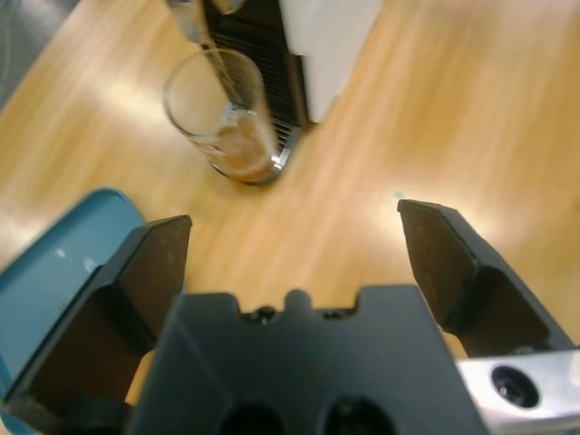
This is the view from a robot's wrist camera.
### How far into the scene is point [488, 138], counting from the camera? Give it in centimetres.
27.2 cm

### How far into the scene is point [117, 418], counting from the camera? Give it in centimetres.
5.4 cm

### How far into the scene is point [206, 39], counting from the camera? Give it in centimetres.
16.4 cm

### How far into the scene is point [159, 108], counting from the camera? Give it in centimetres.
32.4 cm

### How far into the scene is point [408, 333], counting from the camera? Give it in centimetres.
4.9 cm

### How far into the scene is point [159, 72], counting from the camera? Give it in centimetres.
33.5 cm

### Guess how far point [353, 260] is from the lens. Give it in centimetres.
26.3 cm

### What's the 3D distance point [408, 333] to point [159, 108]? Give it in centimetres.
37.3 cm

